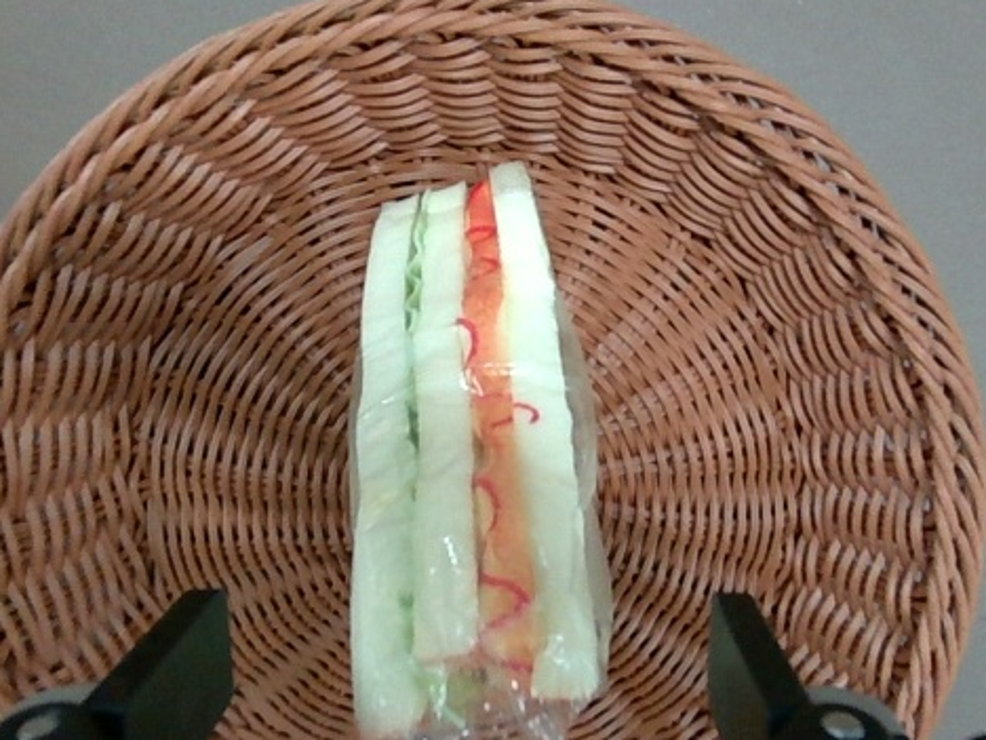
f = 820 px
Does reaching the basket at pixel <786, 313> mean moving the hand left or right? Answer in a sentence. With the gripper as reference, the basket at pixel <786, 313> sits to the right.
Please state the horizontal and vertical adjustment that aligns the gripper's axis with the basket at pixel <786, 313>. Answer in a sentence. It's 9.2 cm right and 4.6 cm up in the gripper's frame.
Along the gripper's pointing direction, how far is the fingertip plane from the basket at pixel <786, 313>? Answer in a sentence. The axial distance from the jaws to the basket at pixel <786, 313> is 10.2 cm.
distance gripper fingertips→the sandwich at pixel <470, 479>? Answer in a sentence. Distance from the claw tips to the sandwich at pixel <470, 479> is estimated at 2.5 cm.
